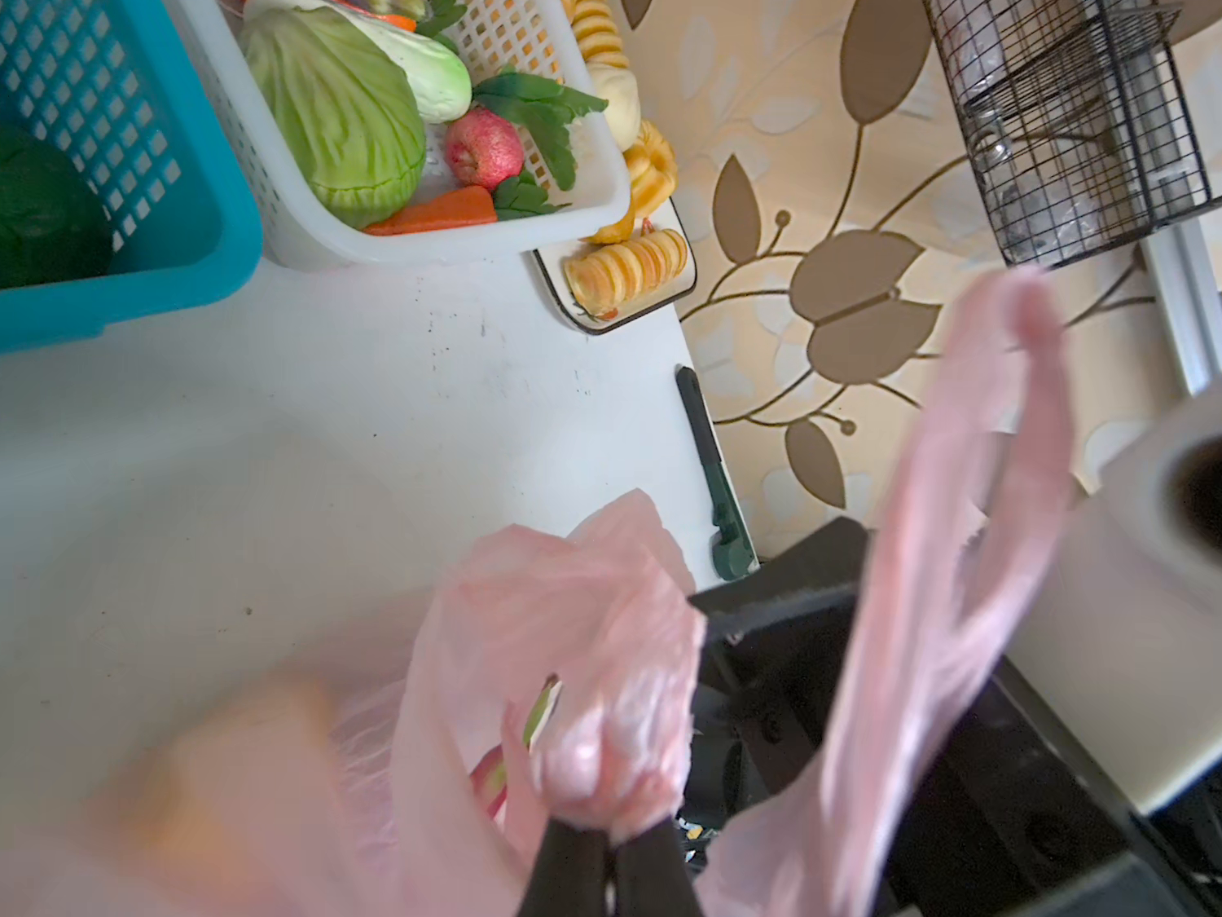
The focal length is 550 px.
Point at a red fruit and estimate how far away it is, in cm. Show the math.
Position in the image: (485, 155)
Endpoints: (451, 168), (515, 130)
Span in the image = sqrt((515 - 451)**2 + (168 - 130)**2) = 74 px
Actual span ~ 5.3 cm
Depth = focal length * actual span / span in the image = 550 * 5.3 / 74 = 39.4 cm
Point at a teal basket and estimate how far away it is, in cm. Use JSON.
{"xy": [72, 29], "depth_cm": 21.0}
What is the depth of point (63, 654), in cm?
22.2
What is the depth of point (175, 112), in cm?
20.0
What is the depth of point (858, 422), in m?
0.615
